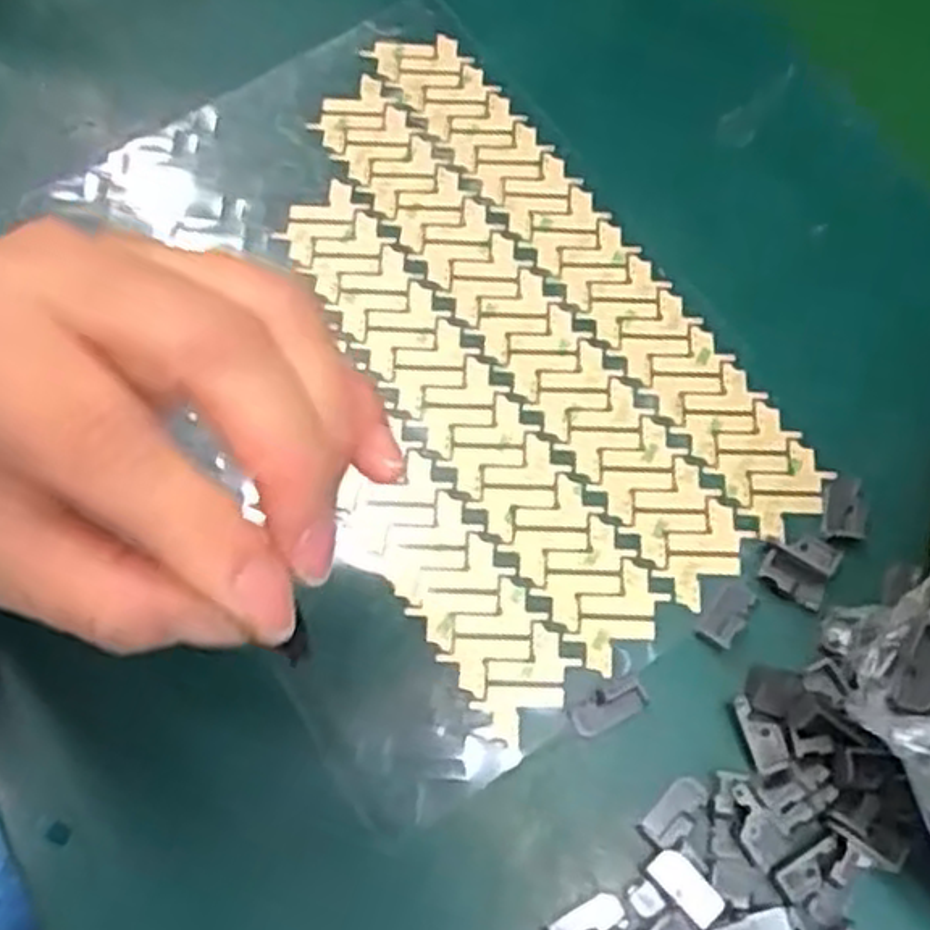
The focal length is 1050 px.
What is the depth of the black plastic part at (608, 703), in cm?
30.3
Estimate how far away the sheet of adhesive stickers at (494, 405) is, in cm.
34.7
